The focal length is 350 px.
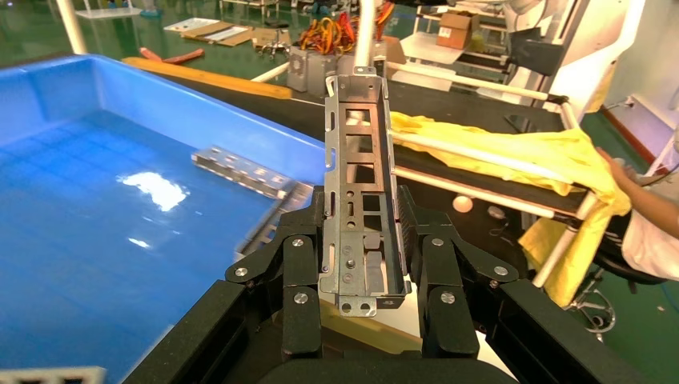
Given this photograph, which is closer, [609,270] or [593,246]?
[593,246]

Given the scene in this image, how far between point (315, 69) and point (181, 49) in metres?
3.297

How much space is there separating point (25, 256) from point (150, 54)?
3982mm

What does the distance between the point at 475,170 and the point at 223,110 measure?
76.5 cm

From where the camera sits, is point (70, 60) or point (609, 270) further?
point (609, 270)

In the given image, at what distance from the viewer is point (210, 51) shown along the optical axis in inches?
156.20

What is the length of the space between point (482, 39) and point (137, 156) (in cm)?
477.8

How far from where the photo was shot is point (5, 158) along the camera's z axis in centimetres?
38.5

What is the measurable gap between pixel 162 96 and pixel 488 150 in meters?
0.830

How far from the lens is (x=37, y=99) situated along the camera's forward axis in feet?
1.376

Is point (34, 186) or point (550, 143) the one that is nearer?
point (34, 186)

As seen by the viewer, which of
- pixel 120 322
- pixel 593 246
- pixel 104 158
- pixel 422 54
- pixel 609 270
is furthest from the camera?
pixel 422 54

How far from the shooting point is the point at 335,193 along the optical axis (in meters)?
0.164

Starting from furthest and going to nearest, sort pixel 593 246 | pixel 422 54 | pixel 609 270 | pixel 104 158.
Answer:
pixel 422 54
pixel 609 270
pixel 593 246
pixel 104 158

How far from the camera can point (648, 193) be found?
101.6 cm

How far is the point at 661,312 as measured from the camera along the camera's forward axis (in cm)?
168.0

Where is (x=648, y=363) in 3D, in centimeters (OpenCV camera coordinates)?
(127.2, 69.1, 142.7)

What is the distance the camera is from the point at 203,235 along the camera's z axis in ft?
1.130

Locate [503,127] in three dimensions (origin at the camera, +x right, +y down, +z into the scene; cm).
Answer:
(60.3, -25.5, 128.5)

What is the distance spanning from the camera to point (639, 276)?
1172 mm

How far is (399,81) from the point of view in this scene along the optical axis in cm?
165.9

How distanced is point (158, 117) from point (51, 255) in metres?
0.225

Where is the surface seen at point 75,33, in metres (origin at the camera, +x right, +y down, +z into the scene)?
(-0.616, -0.380, 0.803)
